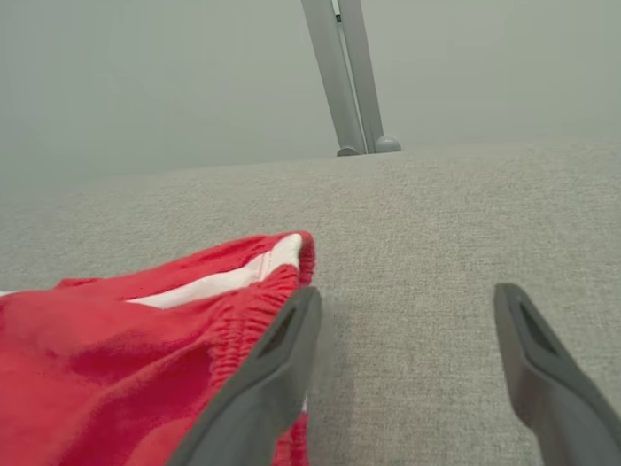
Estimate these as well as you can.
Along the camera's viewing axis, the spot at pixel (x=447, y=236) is 23.1 centimetres out.
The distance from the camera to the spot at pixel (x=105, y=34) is 69.0 centimetres.
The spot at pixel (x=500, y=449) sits 13.3 centimetres from the camera.
